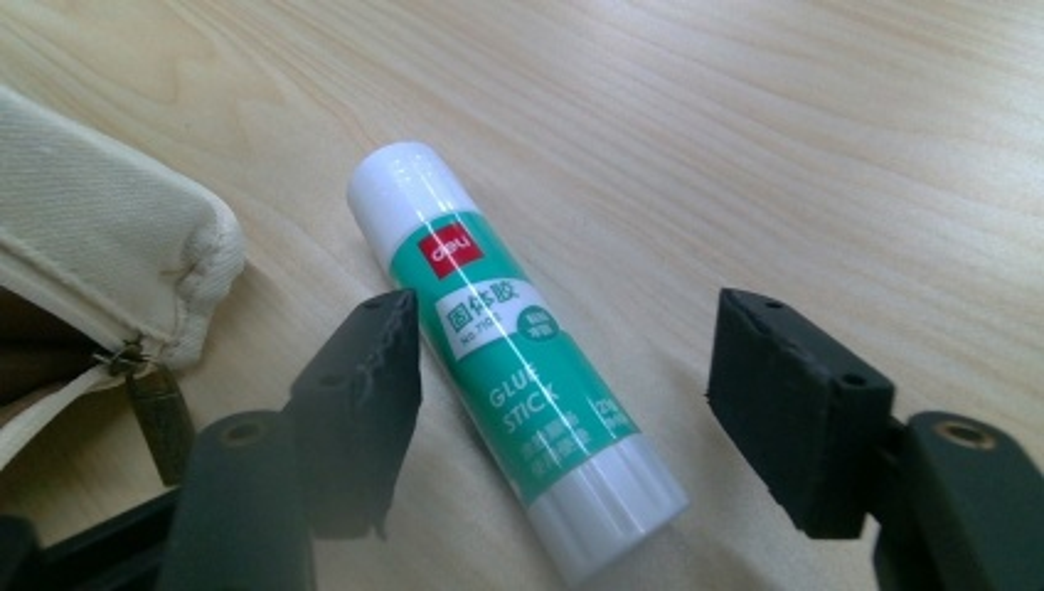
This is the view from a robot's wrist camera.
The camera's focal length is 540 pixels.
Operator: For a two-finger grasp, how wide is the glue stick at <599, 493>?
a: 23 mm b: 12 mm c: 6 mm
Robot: a
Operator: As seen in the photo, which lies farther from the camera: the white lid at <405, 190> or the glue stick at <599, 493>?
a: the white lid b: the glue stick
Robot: a
